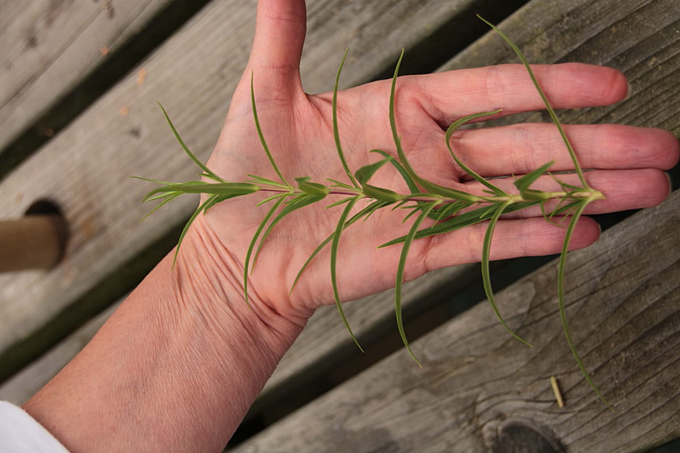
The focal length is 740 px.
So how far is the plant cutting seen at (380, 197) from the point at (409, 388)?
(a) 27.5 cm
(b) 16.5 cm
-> (b) 16.5 cm
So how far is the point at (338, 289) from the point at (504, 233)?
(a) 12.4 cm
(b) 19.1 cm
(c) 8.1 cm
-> (c) 8.1 cm
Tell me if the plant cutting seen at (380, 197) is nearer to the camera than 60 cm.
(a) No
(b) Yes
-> (b) Yes
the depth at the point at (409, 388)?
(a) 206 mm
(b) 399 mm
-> (b) 399 mm
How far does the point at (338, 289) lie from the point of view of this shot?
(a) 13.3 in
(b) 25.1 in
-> (a) 13.3 in
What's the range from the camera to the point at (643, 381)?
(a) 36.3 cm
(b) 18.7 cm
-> (a) 36.3 cm
